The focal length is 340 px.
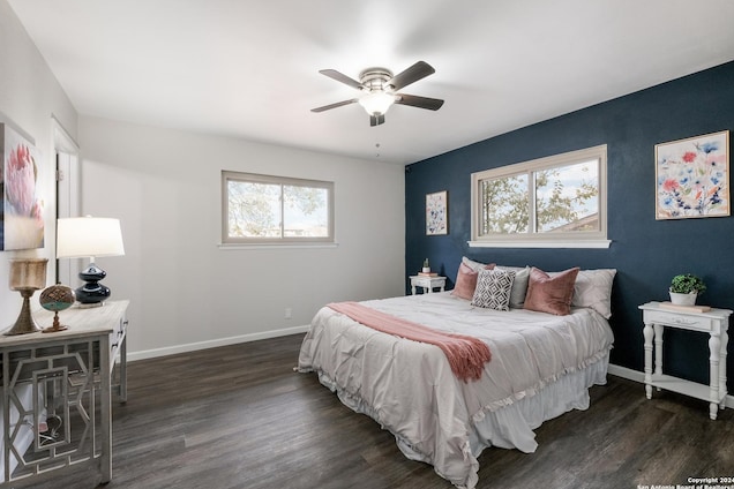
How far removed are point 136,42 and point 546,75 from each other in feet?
9.43

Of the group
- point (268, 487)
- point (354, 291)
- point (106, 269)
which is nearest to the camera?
point (268, 487)

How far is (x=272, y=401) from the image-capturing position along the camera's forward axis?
267cm

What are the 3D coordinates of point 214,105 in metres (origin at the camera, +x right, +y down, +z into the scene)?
(-1.40, -1.28, 3.14)

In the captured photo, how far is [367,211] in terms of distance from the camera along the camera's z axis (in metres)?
5.21

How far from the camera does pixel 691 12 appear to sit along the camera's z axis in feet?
6.32

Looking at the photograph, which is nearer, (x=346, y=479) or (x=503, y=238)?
(x=346, y=479)

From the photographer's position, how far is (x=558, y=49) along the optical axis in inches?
89.0

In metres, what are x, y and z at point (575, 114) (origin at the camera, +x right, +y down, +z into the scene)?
(2.07, -1.29, 3.39)

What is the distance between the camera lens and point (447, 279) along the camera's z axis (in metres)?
4.85

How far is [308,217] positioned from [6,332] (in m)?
3.35

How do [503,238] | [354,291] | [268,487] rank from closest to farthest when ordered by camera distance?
[268,487]
[503,238]
[354,291]

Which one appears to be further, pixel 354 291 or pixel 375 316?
pixel 354 291

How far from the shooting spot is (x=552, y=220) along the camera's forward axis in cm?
370

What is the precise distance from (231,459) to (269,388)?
0.96 meters

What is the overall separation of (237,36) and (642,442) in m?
3.52

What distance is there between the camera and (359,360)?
2493 mm

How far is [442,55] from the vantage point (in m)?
2.33

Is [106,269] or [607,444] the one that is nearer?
[607,444]

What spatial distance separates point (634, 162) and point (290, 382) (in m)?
3.59

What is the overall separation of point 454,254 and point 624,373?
225 cm

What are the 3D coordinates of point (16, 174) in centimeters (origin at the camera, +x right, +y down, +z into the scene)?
(-182, -36, 177)

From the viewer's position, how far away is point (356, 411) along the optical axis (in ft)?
8.18
